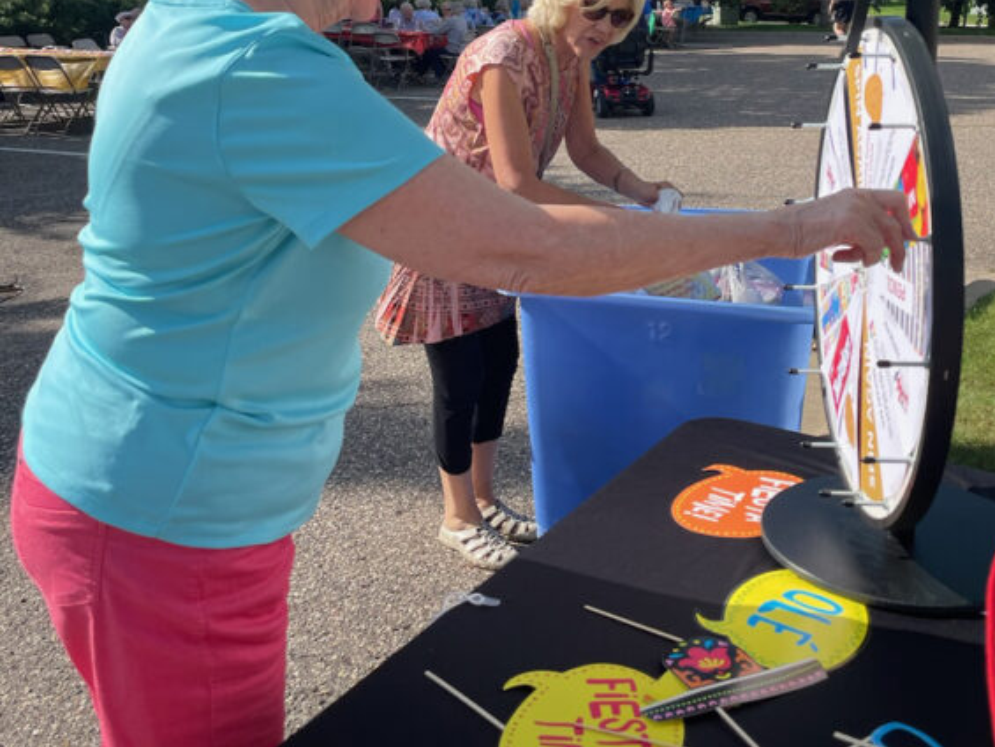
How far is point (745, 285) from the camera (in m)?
2.64
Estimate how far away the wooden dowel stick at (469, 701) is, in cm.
132.8
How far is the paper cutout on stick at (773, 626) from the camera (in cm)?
151.4
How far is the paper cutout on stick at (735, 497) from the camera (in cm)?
190.6
